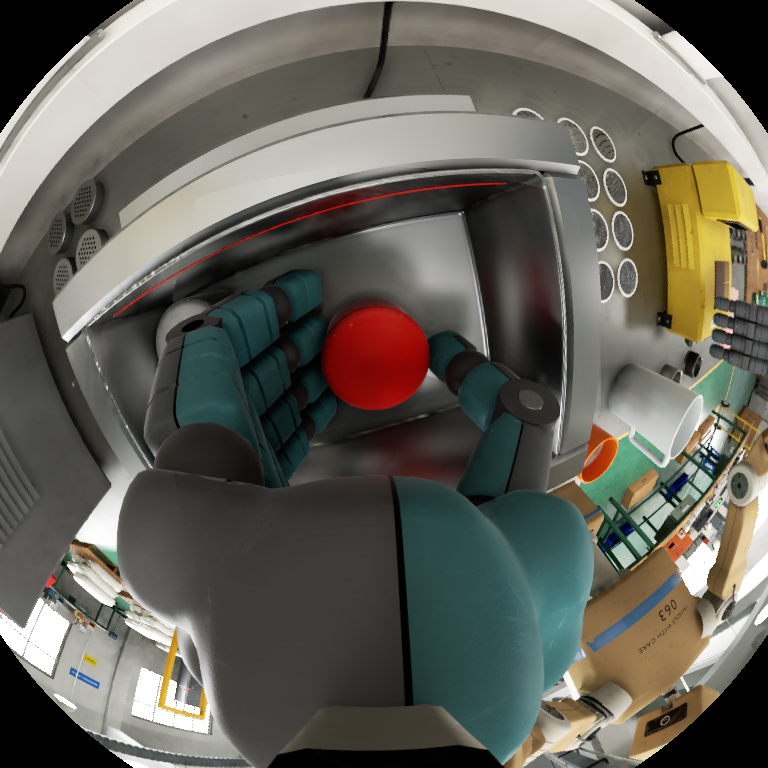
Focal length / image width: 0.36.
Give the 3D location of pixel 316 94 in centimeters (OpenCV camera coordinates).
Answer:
(-8.0, -34.5, 19.1)

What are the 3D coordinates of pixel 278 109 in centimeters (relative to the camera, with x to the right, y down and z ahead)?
(-12.5, -32.6, 19.4)

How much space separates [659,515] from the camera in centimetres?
287.6

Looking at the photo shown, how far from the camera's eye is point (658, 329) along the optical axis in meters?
0.368

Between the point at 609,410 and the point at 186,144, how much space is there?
0.820m

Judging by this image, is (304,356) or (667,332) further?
(667,332)

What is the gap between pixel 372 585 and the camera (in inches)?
0.88

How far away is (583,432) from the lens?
0.474 feet

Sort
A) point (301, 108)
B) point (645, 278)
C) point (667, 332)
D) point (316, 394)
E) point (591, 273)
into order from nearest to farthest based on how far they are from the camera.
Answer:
point (591, 273) < point (316, 394) < point (301, 108) < point (645, 278) < point (667, 332)

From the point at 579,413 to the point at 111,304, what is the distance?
0.861 feet

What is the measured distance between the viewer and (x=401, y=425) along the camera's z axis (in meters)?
0.233

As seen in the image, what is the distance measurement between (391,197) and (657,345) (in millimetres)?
648

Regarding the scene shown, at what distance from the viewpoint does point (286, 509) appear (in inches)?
1.25

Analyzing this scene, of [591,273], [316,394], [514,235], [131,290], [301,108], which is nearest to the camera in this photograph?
[131,290]

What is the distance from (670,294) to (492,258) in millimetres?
523

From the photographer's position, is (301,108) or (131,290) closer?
(131,290)

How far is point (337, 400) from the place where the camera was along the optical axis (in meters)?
0.222

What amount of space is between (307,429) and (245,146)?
0.723 feet

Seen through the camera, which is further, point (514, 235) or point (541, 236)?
point (514, 235)

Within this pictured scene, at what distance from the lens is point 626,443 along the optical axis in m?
1.684

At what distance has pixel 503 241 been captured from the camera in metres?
0.141

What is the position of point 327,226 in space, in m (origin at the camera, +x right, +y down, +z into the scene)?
(-0.032, -0.089, 0.136)

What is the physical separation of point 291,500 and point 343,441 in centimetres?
20.3
